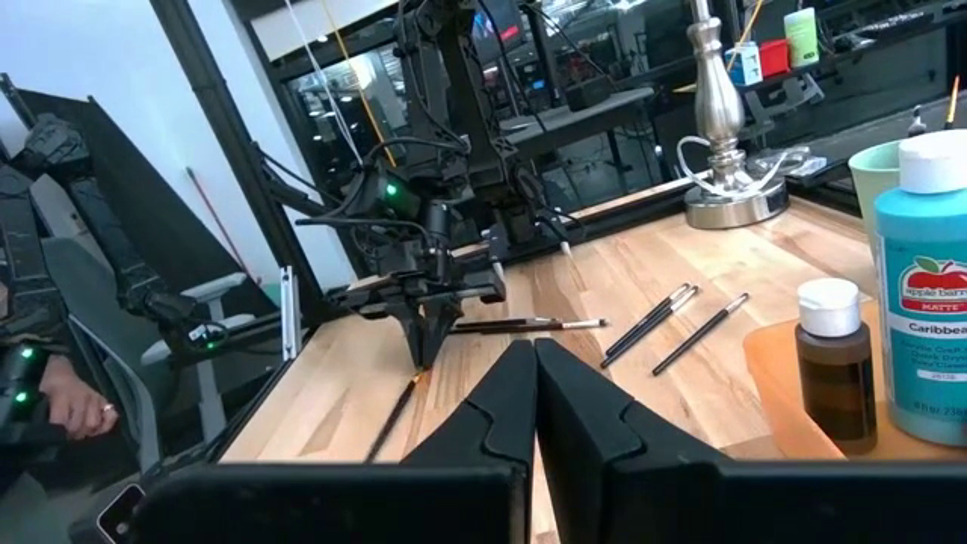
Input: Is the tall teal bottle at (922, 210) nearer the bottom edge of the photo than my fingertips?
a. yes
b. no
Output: b
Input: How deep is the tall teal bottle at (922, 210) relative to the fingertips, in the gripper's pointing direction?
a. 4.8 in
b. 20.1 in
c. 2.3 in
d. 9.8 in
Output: a
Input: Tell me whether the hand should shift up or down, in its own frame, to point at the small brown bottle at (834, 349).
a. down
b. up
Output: a
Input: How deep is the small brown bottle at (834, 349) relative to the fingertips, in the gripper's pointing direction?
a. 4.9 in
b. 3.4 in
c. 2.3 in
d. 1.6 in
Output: a
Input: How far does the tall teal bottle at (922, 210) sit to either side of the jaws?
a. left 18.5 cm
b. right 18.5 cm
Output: b
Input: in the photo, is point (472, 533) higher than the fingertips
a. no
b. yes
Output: a
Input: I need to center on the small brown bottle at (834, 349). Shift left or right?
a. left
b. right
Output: b
